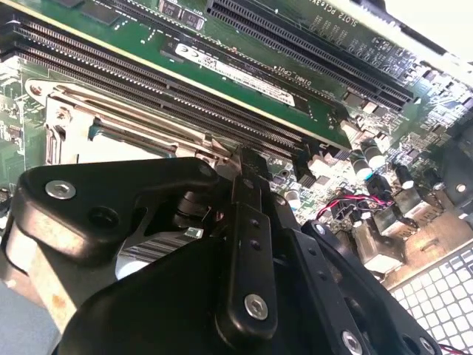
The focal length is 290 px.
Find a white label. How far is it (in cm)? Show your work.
Location: (189, 53)
Edges: (177, 47), (293, 102)
Size in pixels = √((293 - 177)² + (102 - 47)²) = 128 px
True size ≈ 4.6 cm
Distance = focal length × true size / size in pixels = 290 × 4.6 / 128 = 10.4 cm
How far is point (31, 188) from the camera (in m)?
0.068
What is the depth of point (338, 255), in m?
0.103
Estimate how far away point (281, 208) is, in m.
0.116
